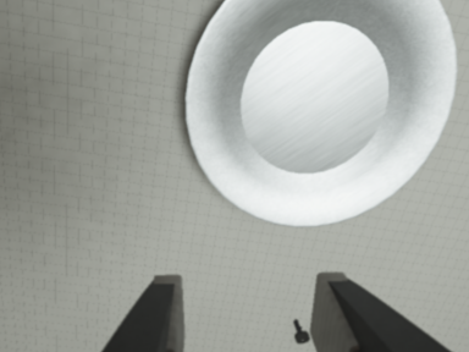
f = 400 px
The fingertips will meet the plate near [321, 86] after a gripper-frame move of 9cm right, 2cm up and 29cm forward.
The fingertips will meet the key after a gripper-frame move of 11cm right, 28cm down and 30cm forward.
The fingertips will meet pixel [43, 97] after a gripper-frame move of 16cm left, 1cm up and 29cm forward.
The fingertips will meet pixel [191, 322] after a gripper-frame move of 3cm left, 25cm down and 30cm forward.
Pixel [220, 187] is located 28cm from the end effector's fingertips.
